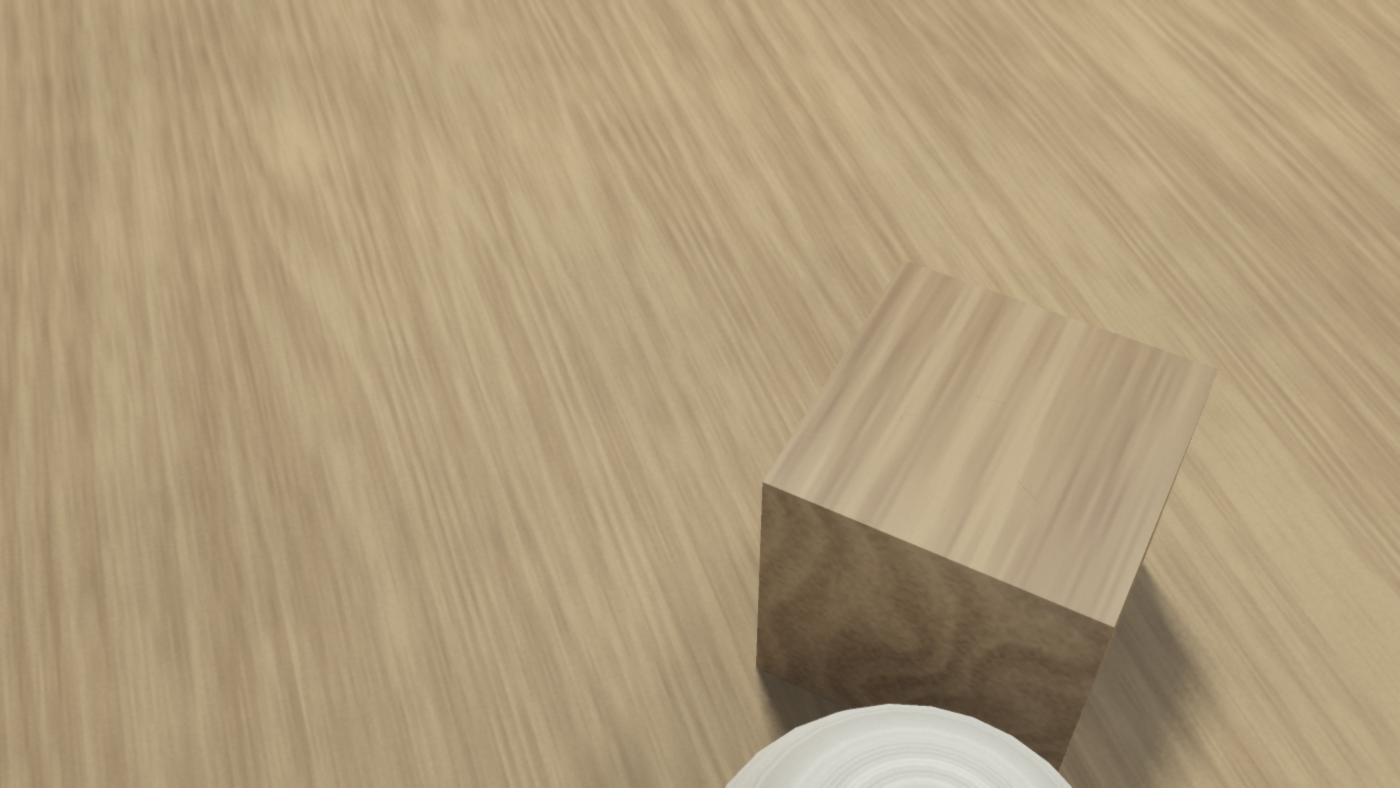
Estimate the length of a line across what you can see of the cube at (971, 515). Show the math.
Actual size ≈ 5.0 cm
Opposite edges: (787, 443), (1135, 579)
Apparent size = √((1135 − 787)² + (579 − 443)²) = 374 px
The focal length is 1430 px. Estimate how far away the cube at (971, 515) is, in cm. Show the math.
Distance from the camera = focal length × actual size / apparent size = 1430 × 5.0 / 374 = 19.1 cm
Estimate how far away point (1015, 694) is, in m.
0.203
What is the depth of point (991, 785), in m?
0.163
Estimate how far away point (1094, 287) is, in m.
0.293
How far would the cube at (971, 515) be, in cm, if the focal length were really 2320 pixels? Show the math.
Distance from the camera = focal length × actual size / apparent size = 2320 × 5.0 / 374 = 31.0 cm
